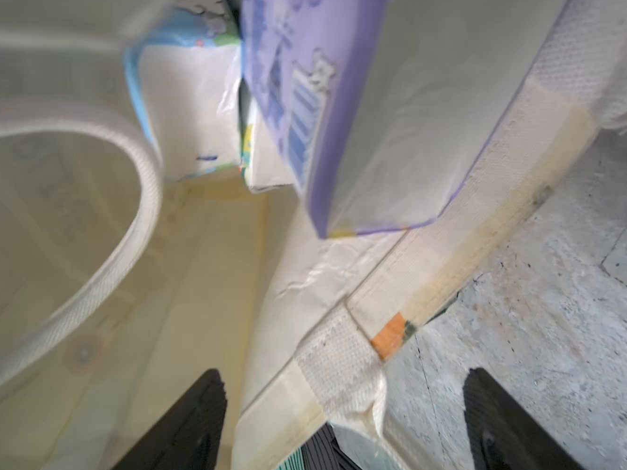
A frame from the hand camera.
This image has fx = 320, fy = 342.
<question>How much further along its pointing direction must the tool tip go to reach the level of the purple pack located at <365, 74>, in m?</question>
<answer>0.018</answer>
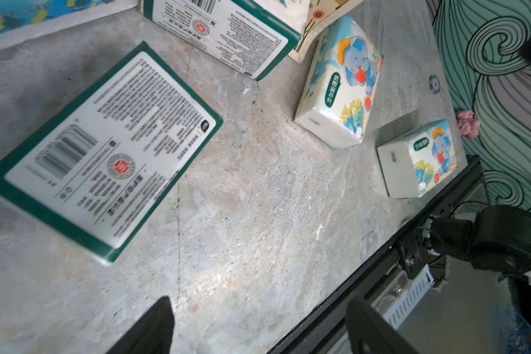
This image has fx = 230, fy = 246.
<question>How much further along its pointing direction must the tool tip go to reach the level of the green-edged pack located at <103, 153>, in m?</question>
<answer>0.089</answer>
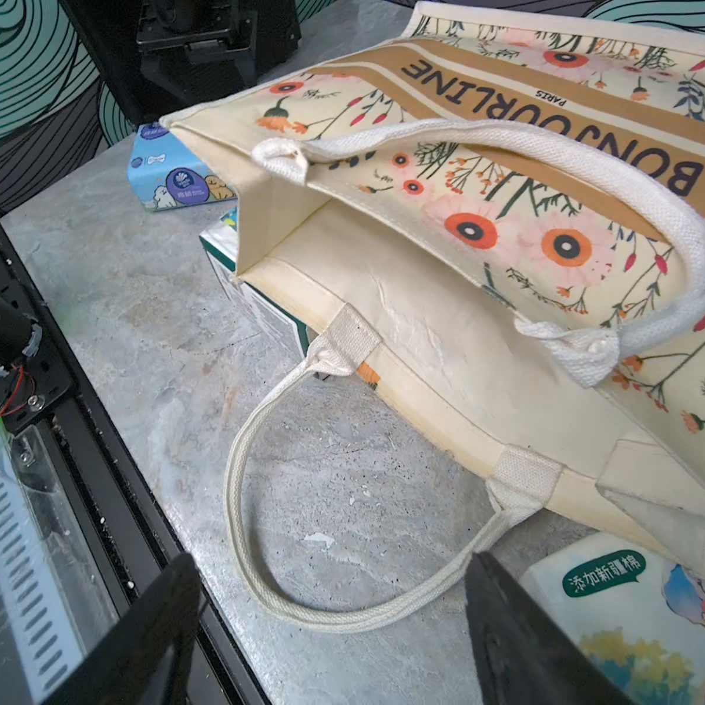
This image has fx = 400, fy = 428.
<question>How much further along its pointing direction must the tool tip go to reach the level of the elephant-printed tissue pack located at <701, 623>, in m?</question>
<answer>0.060</answer>
